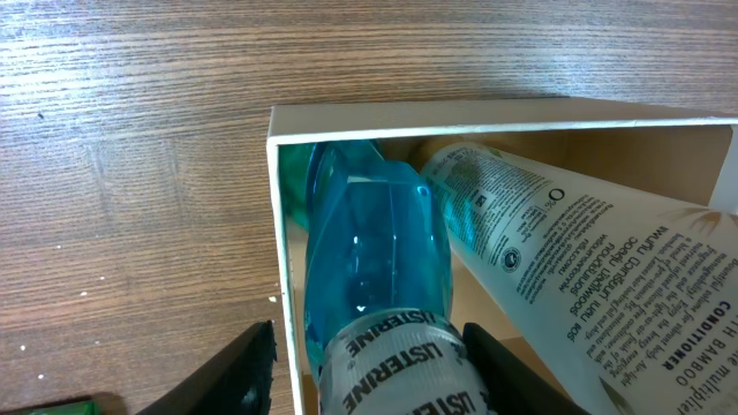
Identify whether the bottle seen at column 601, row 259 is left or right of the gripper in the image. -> Horizontally, the bottle seen at column 601, row 259 is offset from the gripper to the right.
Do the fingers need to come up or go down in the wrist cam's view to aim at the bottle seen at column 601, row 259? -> Going by the hand-eye camera, the hand must shift toward the bottle seen at column 601, row 259 up.
